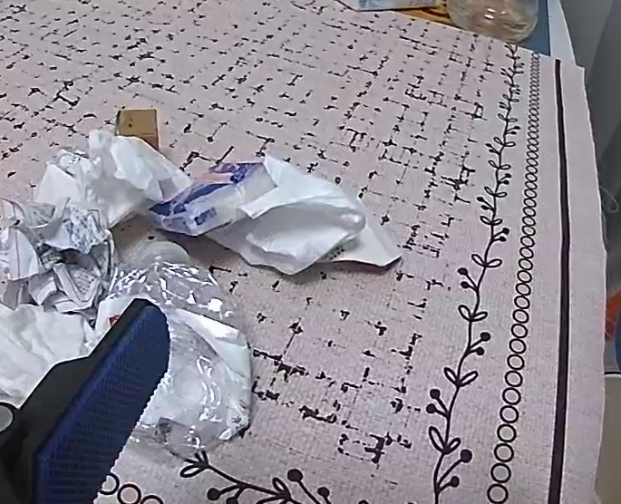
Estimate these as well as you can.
What's the distance to point 563,69 from the camera position?
about 0.590 m
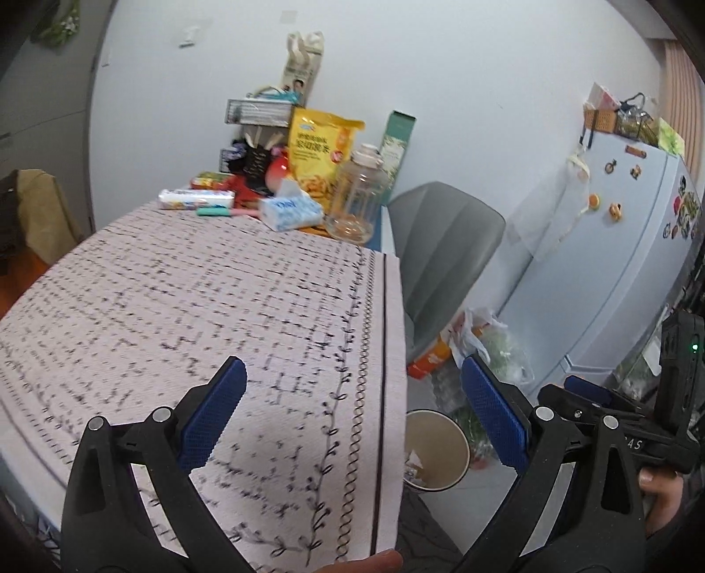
What's the distance to point 422,207 from the camera position?
about 0.936 m
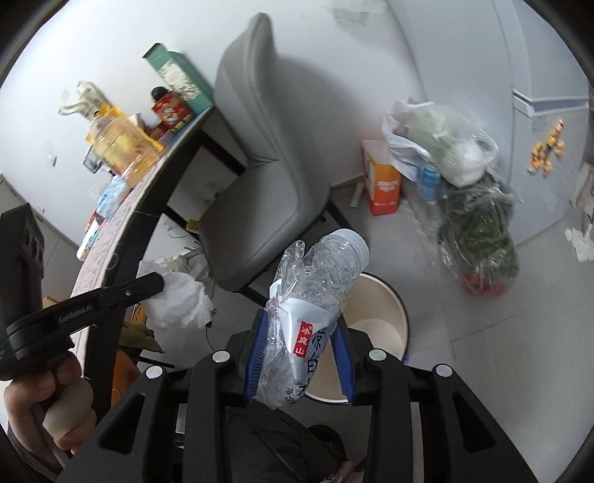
What's the distance to point 312,159 from the camera position?
about 0.499 m
